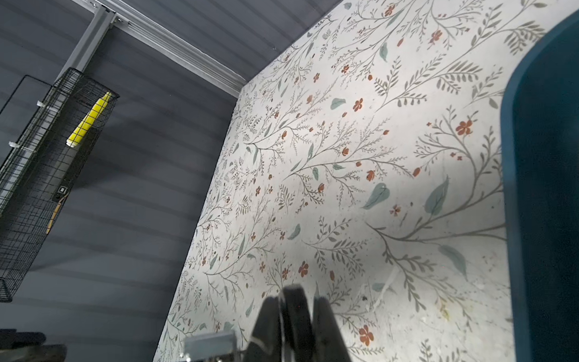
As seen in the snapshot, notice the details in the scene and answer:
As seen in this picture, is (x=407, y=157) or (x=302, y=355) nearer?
(x=302, y=355)

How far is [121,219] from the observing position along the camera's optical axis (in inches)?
26.18

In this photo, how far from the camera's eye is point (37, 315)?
1.891ft

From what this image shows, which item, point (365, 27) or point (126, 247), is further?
point (126, 247)

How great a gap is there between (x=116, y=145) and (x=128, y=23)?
30.1 centimetres

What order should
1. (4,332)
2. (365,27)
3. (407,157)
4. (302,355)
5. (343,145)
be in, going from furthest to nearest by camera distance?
(365,27) > (343,145) > (407,157) > (4,332) > (302,355)

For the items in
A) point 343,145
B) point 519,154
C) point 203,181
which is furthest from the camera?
point 203,181

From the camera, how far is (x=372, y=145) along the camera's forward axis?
0.296 m

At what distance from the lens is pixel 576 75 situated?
0.136 metres

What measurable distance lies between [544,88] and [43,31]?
880mm

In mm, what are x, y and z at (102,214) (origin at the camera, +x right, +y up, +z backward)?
(-427, -68, -644)

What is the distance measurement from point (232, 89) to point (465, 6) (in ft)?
2.302

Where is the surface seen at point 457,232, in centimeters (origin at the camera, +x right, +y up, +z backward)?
(12.5, -3.5, -19.9)

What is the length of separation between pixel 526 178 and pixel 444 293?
0.334 feet

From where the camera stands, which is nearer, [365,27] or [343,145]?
[343,145]

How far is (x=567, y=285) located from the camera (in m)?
0.129

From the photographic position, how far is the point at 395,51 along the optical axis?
1.022 ft

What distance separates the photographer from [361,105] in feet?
1.094

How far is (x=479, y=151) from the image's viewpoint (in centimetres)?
20.2

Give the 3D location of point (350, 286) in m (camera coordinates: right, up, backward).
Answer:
(0.059, -0.093, -0.265)

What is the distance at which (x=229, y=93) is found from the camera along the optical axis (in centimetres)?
85.1

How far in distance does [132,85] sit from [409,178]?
72.4cm

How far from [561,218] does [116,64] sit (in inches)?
33.48
